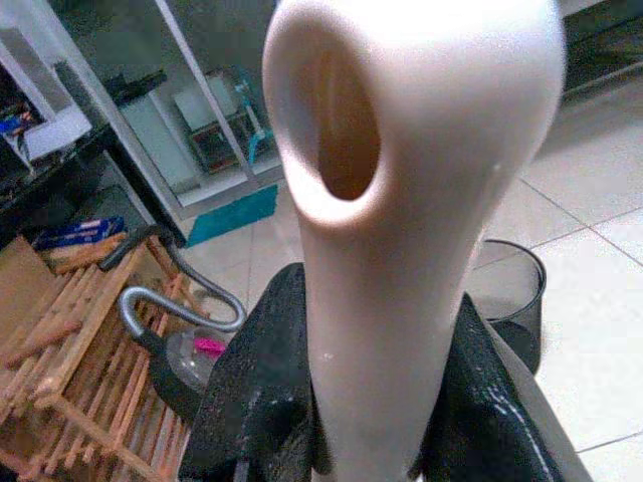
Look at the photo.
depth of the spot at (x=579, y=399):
784 millimetres
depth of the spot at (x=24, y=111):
1388 millimetres
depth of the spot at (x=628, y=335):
838 millimetres
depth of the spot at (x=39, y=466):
829 millimetres
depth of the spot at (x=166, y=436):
1040 millimetres
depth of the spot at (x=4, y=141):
1184 millimetres
